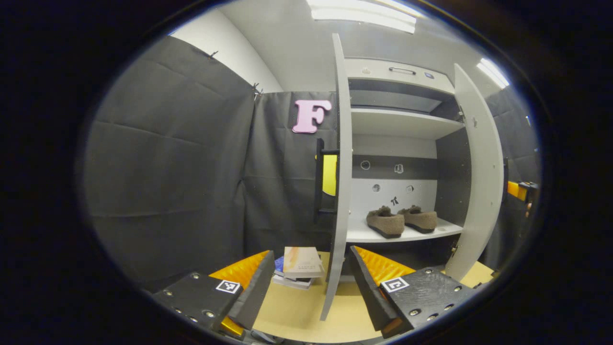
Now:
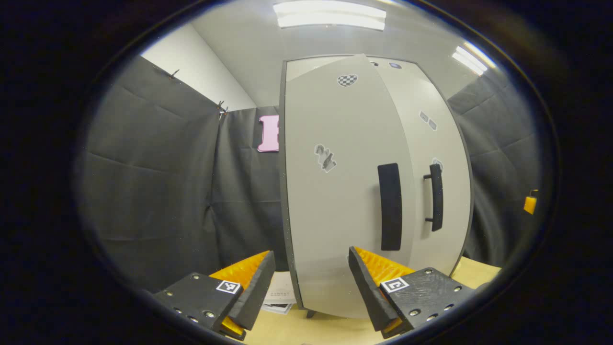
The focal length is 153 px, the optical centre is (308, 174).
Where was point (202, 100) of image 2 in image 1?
[239, 81]
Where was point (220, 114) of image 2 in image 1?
[255, 95]
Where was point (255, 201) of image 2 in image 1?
[287, 178]
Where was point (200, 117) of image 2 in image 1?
[237, 96]
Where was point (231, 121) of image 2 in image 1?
[267, 102]
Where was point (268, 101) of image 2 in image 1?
[299, 86]
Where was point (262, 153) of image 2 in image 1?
[296, 133]
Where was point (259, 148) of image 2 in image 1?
[294, 129]
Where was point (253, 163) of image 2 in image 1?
[287, 142]
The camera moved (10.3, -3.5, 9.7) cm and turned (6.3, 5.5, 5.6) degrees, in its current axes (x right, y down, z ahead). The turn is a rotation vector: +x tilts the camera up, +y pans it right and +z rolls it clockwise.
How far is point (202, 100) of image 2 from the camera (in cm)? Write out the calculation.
In image 1: (239, 81)
Lens distortion: too large to triangulate
Depth ~ 85.6 cm
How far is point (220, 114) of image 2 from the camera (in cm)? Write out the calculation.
In image 1: (255, 95)
Lens distortion: too large to triangulate
Depth ~ 108.0 cm
